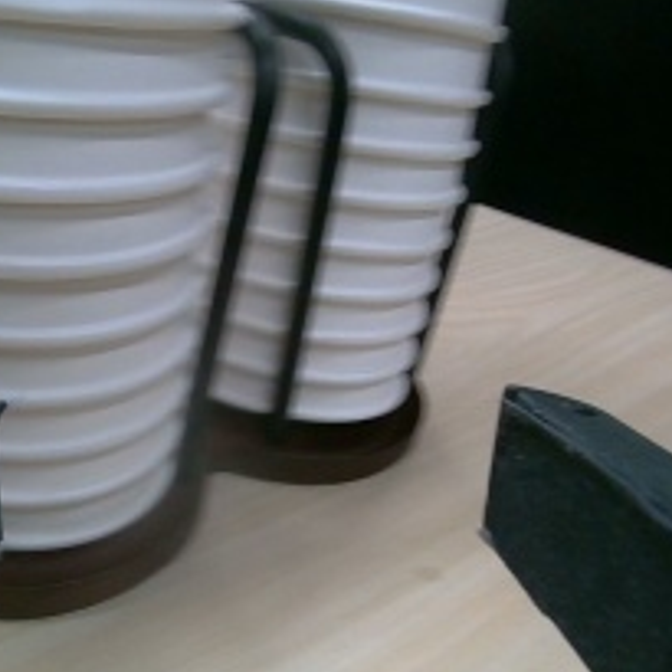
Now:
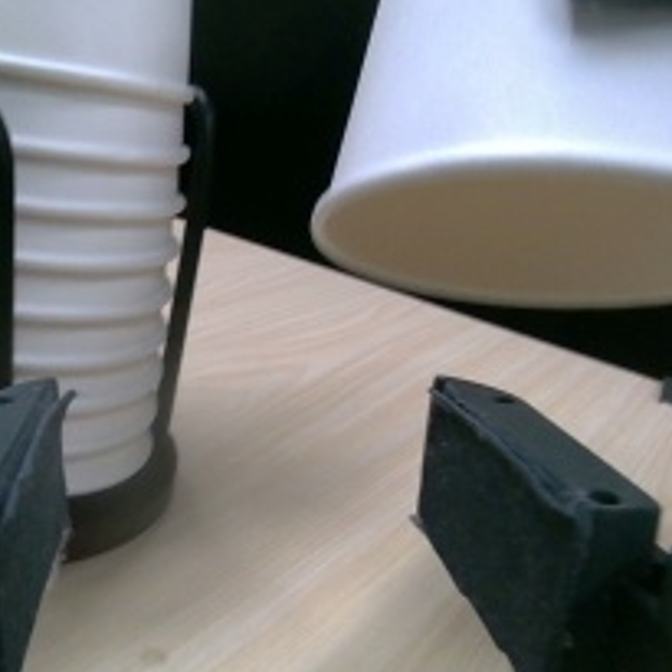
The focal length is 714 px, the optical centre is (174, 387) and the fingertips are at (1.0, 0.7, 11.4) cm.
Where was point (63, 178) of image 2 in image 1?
[384, 118]
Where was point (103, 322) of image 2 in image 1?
[392, 259]
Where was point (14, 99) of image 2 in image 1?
[359, 41]
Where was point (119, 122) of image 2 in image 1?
[438, 63]
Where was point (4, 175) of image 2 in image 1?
[339, 114]
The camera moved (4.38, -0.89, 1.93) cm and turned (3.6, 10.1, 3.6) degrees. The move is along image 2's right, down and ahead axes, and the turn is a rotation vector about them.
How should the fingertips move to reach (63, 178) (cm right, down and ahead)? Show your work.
Match in image 1: (384, 118)
Lens distortion: small
Without the rotation = (384, 118) rotated by (-3.6, -10.1, -3.6) degrees = (235, 168)
Parallax in x = 235 - 63 = 172 px
Pixels from centre = 235 - 174 = 61 px
Depth = (focal length * move right - pixels from centre * move ahead) / parallax = (714 * 4.38 - 61 * 1.93) / 172 = (3127.32 - 117.73) / 172 = 3009.59 / 172 = 17.5 cm
Right of the camera = (x - centre x) * depth / focal length = (63 - 174) * 17.5 / 714 = -2.7 cm
Down from the camera = (y - centre y) * depth / focal length = (178 - 387) * 17.5 / 714 = -5.1 cm
From the fingertips = (right, down, depth) - fingertips = (-2.7, -5.1, 17.5) - (1.0, 0.7, 11.4) = (-3.7, -5.8, 6.1) cm
Between the fingers? no
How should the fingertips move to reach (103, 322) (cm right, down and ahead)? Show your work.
Match in image 1: (392, 259)
Lens distortion: small
Without the rotation = (392, 259) rotated by (-3.6, -10.1, -3.6) degrees = (252, 300)
Parallax in x = 252 - 103 = 149 px
Pixels from centre = 252 - 174 = 78 px
Depth = (focal length * move right - pixels from centre * move ahead) / parallax = (714 * 4.38 - 78 * 1.93) / 149 = (3127.32 - 150.54) / 149 = 2976.78 / 149 = 20.0 cm
Right of the camera = (x - centre x) * depth / focal length = (103 - 174) * 20.0 / 714 = -2.0 cm
Down from the camera = (y - centre y) * depth / focal length = (322 - 387) * 20.0 / 714 = -1.8 cm
From the fingertips = (right, down, depth) - fingertips = (-2.0, -1.8, 20.0) - (1.0, 0.7, 11.4) = (-3.0, -2.5, 8.6) cm
Between the fingers? no
